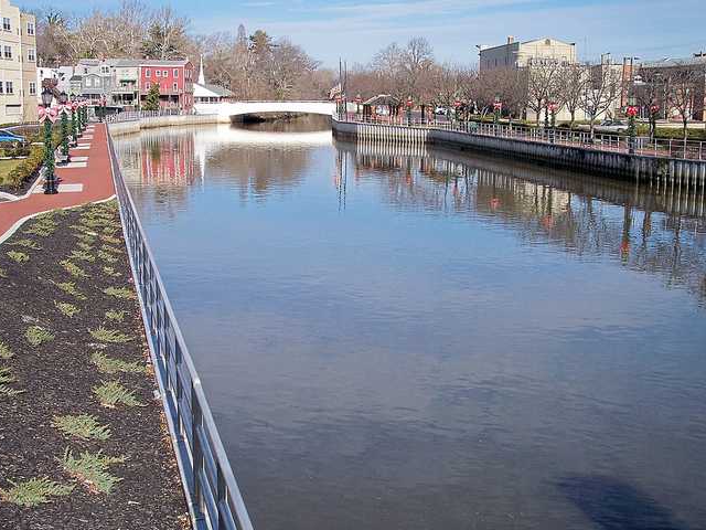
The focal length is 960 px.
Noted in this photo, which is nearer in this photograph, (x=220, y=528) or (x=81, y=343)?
(x=220, y=528)

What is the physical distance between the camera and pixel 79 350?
1276 cm

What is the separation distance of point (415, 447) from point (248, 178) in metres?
39.6

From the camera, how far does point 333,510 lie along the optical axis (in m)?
10.9

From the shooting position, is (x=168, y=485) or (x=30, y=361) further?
(x=30, y=361)

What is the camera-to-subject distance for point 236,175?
2077 inches

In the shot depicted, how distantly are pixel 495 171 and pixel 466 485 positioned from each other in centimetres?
4659

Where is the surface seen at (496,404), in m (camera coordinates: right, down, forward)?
(2.16, 2.10, 14.42)

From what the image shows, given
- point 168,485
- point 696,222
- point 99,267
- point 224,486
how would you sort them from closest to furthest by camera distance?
point 224,486 < point 168,485 < point 99,267 < point 696,222

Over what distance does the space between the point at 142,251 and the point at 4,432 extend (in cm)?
684

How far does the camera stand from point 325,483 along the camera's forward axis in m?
11.5

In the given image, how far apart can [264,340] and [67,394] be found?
7.03 metres

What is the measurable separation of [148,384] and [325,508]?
261 centimetres

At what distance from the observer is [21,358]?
1153 cm

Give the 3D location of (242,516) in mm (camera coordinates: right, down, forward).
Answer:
(-614, 1390, 5300)

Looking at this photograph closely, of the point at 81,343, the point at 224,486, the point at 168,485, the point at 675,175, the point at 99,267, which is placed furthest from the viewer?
the point at 675,175

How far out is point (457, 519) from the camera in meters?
10.8

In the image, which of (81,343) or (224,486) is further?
(81,343)

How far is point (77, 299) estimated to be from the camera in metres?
15.6

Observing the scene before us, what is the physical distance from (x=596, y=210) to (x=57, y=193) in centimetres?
2136

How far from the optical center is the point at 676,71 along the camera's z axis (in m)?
76.6

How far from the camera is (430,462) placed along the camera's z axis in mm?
12212

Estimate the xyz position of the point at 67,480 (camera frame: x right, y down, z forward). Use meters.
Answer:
(-2.51, 1.90, 8.40)
